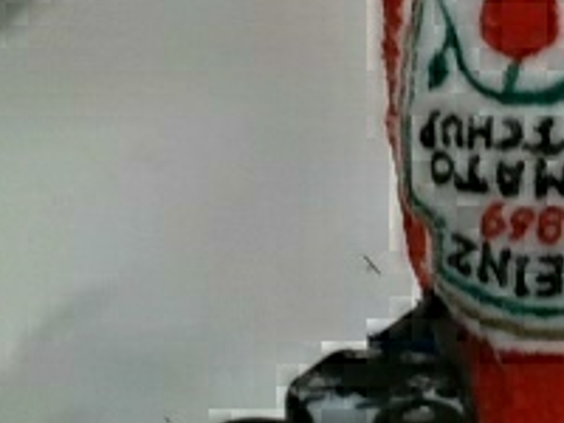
The depth of the surface at (497,320) is 138 mm.
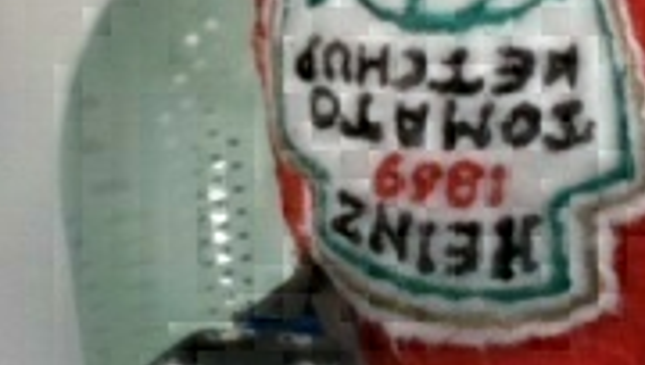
The depth of the surface at (510,273) is 144 mm.
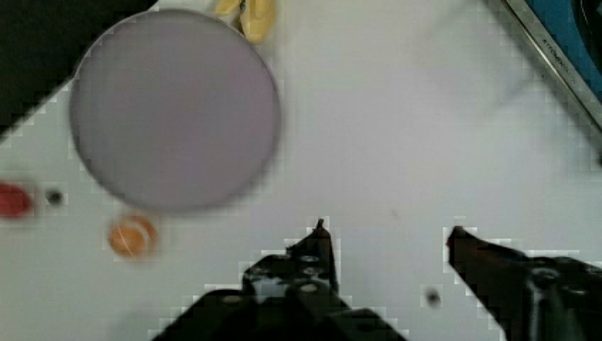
The depth of the surface at (242,144) is 509 mm.
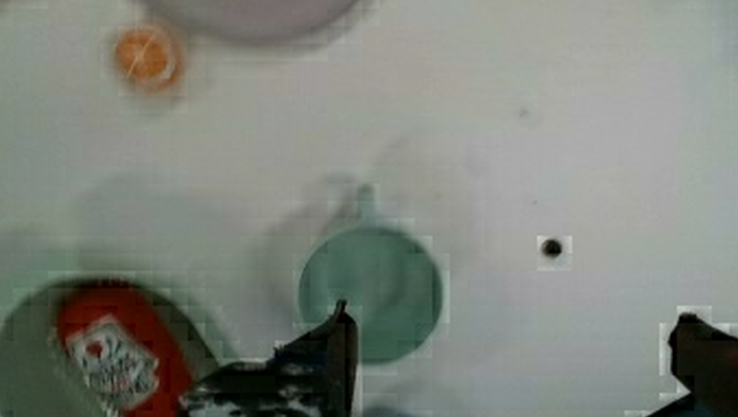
The depth of the surface at (313,396) is 113 mm.
